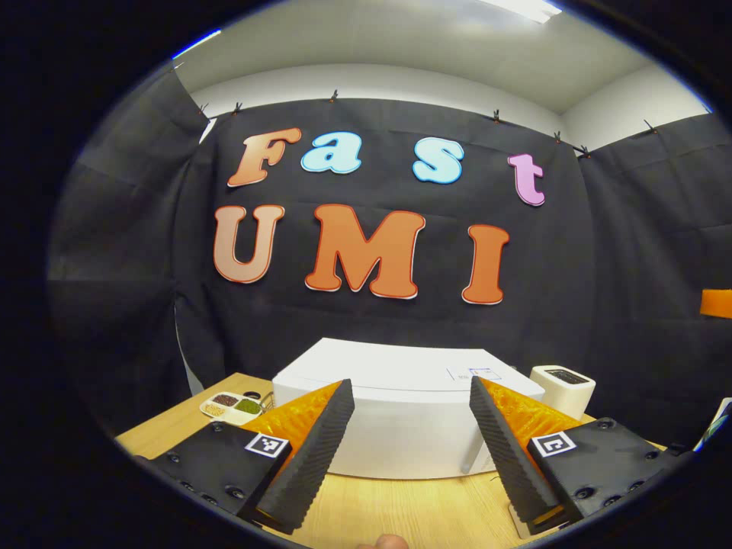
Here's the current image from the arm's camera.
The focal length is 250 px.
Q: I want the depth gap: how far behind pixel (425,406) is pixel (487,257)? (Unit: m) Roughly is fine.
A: 0.48 m
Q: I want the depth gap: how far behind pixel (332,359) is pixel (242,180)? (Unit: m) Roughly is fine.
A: 0.37 m
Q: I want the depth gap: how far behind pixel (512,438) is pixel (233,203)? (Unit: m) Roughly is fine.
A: 0.74 m
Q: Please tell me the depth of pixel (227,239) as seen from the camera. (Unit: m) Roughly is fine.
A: 0.80 m
